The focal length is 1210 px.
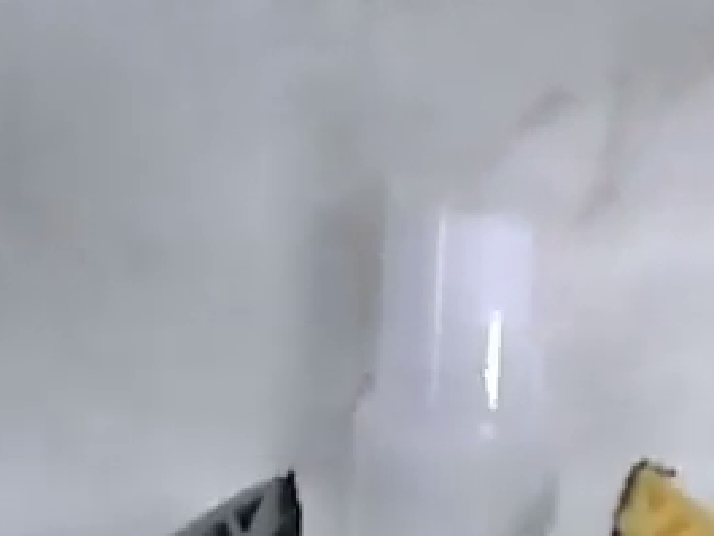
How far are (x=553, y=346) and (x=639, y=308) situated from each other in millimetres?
11

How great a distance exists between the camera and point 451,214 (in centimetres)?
13.6

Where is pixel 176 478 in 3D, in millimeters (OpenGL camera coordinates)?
(-21, -24, -141)

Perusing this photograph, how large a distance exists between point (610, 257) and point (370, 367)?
0.099 feet

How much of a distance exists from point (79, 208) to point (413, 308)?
3.8cm

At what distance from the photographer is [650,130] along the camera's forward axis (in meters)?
0.136

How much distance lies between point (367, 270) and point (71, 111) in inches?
1.44

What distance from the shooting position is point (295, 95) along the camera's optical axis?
13.4cm

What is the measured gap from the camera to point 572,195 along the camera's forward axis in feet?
0.448

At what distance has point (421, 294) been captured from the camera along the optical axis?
0.134 meters

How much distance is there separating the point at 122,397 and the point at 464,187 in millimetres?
46

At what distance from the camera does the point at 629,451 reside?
14.2 centimetres

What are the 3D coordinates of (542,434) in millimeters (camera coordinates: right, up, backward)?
(21, -19, -137)

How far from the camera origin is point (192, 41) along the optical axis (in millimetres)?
132

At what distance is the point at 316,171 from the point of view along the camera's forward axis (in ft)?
0.443

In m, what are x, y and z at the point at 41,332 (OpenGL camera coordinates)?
(-0.035, -0.007, -0.137)

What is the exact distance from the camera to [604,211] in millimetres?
137
